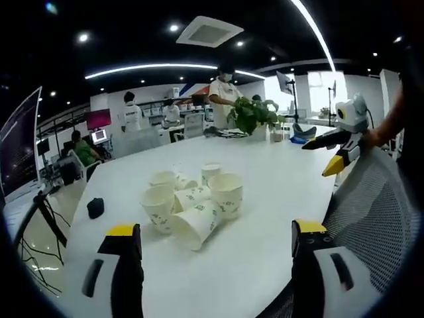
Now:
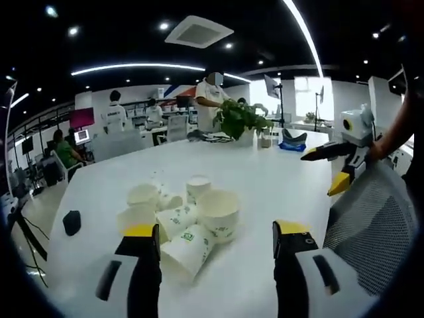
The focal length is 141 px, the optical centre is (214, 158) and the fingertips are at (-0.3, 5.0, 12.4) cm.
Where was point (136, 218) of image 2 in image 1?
[158, 194]
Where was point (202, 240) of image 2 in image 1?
[211, 211]
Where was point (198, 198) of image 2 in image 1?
[210, 179]
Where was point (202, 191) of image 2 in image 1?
[214, 174]
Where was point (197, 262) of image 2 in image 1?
[206, 229]
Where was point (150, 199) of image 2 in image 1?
[169, 181]
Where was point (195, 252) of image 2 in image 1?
[204, 219]
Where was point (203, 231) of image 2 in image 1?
[212, 204]
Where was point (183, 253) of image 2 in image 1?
[194, 219]
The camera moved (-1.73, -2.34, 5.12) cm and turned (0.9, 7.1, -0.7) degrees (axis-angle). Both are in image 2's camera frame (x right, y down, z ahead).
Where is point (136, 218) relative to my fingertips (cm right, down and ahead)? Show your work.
Same point in image 1: (158, 194)
Lens distortion: too large to triangulate
Depth by eye ≈ 19.7 cm
Right of the camera ≈ -13.5 cm
Down from the camera ≈ 10.3 cm
From the fingertips = (right, down, depth) − fingertips = (-13.5, 10.3, 19.7) − (-0.3, 5.0, 12.4) = (-13.2, 5.3, 7.3) cm
Would the fingertips close on that exact spot? no
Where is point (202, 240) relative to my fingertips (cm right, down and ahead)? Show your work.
Same point in image 1: (211, 211)
Lens distortion: too large to triangulate
Depth by eye ≈ 18.2 cm
Right of the camera ≈ -1.9 cm
Down from the camera ≈ 12.2 cm
From the fingertips = (right, down, depth) − fingertips = (-1.9, 12.2, 18.2) − (-0.3, 5.0, 12.4) = (-1.6, 7.2, 5.8) cm
Would the fingertips close on that exact spot? no
